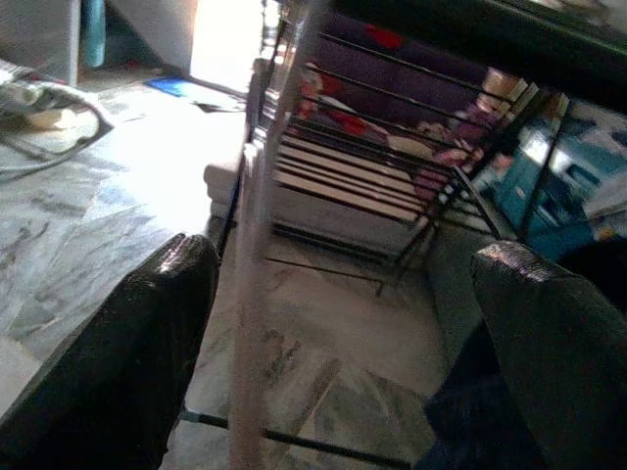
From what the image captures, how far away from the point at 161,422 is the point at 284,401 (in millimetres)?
888

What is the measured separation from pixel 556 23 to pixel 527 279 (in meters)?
0.11

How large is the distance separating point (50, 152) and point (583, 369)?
171.8 cm

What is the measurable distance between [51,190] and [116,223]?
10.04 inches

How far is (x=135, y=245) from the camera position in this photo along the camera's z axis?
1163 mm

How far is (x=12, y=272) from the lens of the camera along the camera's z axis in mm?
957

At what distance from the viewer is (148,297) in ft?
0.22

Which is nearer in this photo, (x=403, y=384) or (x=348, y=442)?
(x=348, y=442)

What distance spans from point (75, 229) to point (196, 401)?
2.140 feet

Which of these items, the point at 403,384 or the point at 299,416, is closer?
the point at 299,416

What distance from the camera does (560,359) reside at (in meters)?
0.07

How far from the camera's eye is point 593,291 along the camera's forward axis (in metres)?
0.07

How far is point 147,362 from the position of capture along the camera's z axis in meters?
0.06

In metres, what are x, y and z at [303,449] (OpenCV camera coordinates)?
(-0.023, 0.445, 0.807)

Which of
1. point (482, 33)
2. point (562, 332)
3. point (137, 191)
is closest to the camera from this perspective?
point (562, 332)

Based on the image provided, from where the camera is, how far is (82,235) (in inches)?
44.56

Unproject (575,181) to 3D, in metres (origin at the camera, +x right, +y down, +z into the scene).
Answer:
(0.621, -0.118, 0.943)

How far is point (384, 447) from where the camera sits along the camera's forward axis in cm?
86.4

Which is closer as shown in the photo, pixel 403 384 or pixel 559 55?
pixel 559 55

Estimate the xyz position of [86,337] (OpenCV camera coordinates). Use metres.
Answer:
(-0.035, 0.016, 0.061)

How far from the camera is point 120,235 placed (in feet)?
3.87

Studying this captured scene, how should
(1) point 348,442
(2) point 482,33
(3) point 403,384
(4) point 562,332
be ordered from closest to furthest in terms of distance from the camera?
(4) point 562,332
(2) point 482,33
(1) point 348,442
(3) point 403,384

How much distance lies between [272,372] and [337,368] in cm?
16.8
